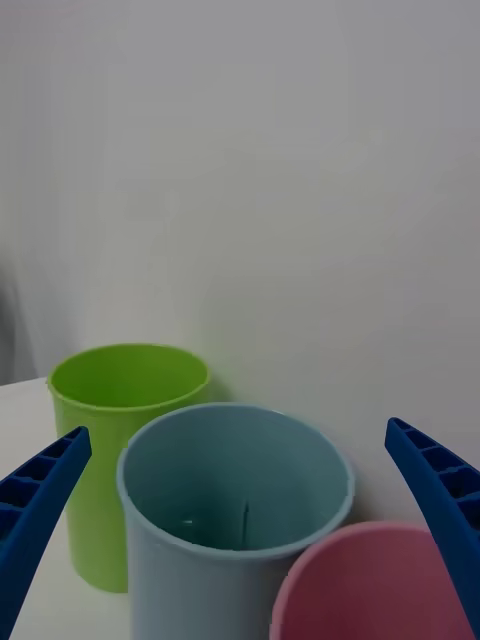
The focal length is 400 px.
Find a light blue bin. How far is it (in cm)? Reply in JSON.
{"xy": [205, 576], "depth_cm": 21.3}
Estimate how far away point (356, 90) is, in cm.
27.2
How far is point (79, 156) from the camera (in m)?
0.679
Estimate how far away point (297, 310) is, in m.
0.346
